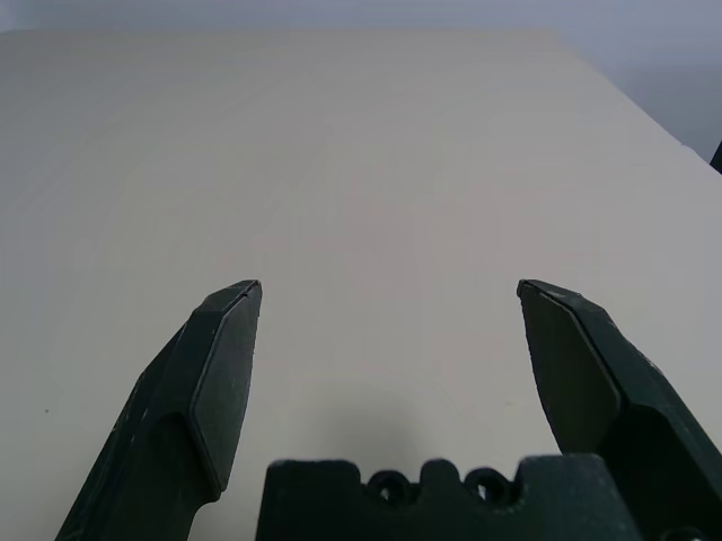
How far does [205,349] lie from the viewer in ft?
0.285

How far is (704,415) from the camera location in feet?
0.544

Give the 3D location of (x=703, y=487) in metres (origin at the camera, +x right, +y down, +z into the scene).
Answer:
(0.051, 0.032, 0.065)

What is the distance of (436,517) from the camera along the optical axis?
54 millimetres

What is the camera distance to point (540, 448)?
15.7 cm

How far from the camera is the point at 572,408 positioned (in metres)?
0.093

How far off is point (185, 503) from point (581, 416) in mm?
76

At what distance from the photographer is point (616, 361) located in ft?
0.274

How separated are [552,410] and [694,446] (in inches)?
1.37

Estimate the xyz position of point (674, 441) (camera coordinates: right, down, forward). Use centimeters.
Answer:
(5.0, 2.7, 7.0)

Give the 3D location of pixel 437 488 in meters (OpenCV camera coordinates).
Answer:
(0.011, 0.028, 0.058)

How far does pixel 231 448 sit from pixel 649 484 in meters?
0.077

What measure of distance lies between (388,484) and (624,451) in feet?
0.158

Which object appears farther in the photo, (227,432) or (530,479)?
(227,432)

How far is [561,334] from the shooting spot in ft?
0.326

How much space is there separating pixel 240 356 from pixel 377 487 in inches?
2.05

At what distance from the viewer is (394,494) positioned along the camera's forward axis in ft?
0.203

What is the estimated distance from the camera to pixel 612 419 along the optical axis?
0.078 meters

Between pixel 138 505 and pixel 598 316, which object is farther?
pixel 598 316
